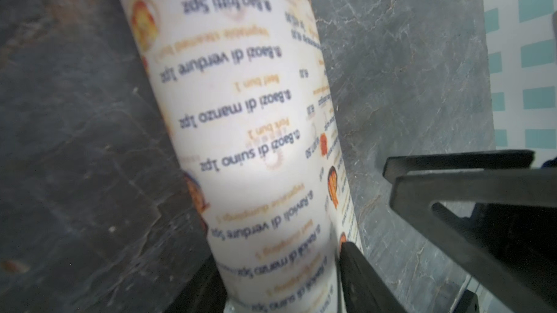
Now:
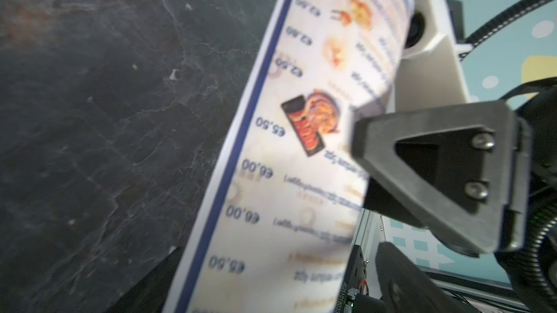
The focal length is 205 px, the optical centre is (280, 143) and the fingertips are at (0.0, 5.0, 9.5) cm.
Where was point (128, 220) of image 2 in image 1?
[170, 232]
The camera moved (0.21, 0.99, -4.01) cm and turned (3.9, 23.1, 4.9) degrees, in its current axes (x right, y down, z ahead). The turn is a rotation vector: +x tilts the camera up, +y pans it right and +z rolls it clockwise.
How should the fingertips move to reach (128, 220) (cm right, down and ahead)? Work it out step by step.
Match in image 1: (170, 232)
Lens distortion: small
With the camera's turn undone = (170, 232) rotated by (-3.9, -23.1, -4.9) degrees = (29, 308)
Disparity in x = 29 - 128 = -99 px
Pixels from centre = 29 - 280 = -251 px
Depth = (focal length × move right - pixels from centre × move ahead) / disparity = (205 × 0.21 - (-251) × (-4.01)) / (-99) = (43.05 - 1006.51) / (-99) = -963.46 / (-99) = 9.7 cm
Right of the camera ≈ -7.2 cm
Down from the camera ≈ 3.5 cm
Offset = (right, down, depth) - fingertips = (-7.2, 3.5, 9.7) - (0.0, 5.0, 9.5) = (-7.2, -1.5, 0.2) cm
Between the fingers? no
